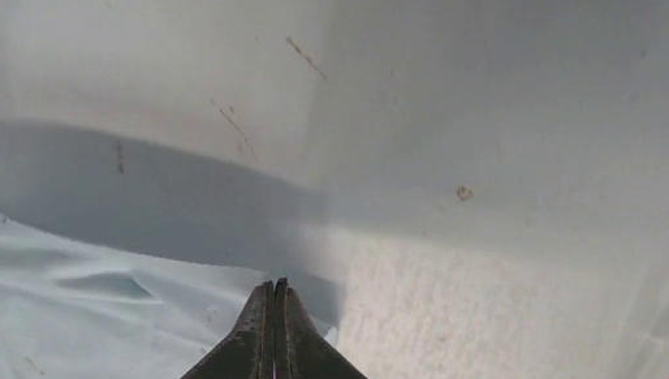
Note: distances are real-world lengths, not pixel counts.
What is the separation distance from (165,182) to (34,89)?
0.051 metres

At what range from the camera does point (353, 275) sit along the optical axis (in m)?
0.173

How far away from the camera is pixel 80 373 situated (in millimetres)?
201

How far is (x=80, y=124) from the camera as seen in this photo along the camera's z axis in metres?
0.173

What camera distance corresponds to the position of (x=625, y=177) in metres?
0.155

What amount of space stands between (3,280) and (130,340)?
0.160 ft

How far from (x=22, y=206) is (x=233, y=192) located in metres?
0.077

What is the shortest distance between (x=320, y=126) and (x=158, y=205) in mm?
59

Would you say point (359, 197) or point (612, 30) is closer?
point (612, 30)

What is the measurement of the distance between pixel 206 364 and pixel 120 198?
0.341 ft

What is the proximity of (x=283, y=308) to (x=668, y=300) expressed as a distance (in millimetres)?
111

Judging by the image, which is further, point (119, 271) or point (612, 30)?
point (119, 271)

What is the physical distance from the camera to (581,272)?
163 mm

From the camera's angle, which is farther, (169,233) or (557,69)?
(169,233)

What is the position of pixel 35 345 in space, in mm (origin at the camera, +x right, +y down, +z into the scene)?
(-114, 59, 200)

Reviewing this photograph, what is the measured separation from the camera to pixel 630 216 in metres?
0.157

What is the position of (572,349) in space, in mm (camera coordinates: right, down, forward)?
(70, 48, 170)

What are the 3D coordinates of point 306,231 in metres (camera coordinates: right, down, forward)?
(-0.009, 0.013, 0.172)

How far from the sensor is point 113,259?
0.177 meters

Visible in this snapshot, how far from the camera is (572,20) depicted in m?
0.147

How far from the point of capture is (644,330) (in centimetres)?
16.5
